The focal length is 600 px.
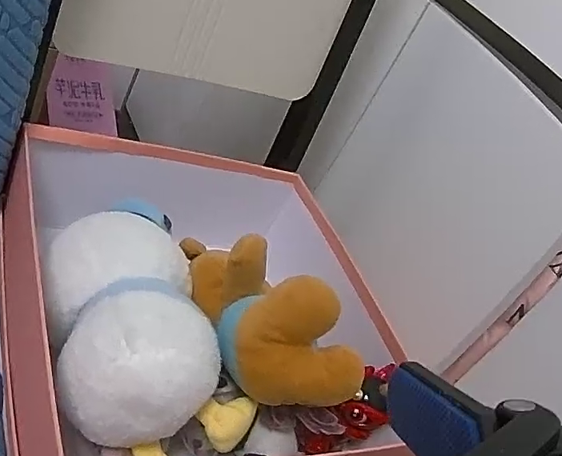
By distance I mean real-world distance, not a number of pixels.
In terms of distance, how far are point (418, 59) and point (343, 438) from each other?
0.472m

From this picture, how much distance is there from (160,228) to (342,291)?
0.199 m

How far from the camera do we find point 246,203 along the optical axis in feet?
2.212

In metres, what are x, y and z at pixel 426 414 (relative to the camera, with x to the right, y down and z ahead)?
(0.032, 0.039, 0.118)

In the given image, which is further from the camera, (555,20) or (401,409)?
(555,20)

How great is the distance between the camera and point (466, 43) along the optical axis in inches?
25.43

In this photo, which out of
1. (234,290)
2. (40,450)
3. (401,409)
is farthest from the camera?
(234,290)

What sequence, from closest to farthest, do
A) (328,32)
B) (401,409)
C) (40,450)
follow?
(401,409) → (40,450) → (328,32)

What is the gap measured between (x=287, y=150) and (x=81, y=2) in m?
0.333

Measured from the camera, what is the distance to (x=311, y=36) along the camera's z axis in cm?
64.3

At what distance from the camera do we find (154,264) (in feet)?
1.522

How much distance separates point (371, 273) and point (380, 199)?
9.6cm

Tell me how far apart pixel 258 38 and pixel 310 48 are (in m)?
0.071

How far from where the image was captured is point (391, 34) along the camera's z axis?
2.498 feet

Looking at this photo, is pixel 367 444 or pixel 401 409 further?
pixel 367 444

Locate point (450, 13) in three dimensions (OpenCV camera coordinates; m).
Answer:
(0.216, -0.263, 0.679)

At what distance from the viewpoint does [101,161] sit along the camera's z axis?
0.559m

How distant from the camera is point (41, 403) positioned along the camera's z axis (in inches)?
13.27

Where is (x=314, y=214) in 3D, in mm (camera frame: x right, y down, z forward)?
(37, -15, 649)

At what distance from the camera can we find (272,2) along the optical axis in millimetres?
592

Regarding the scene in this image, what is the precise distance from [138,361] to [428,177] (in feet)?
1.457

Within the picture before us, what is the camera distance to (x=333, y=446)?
0.465 meters
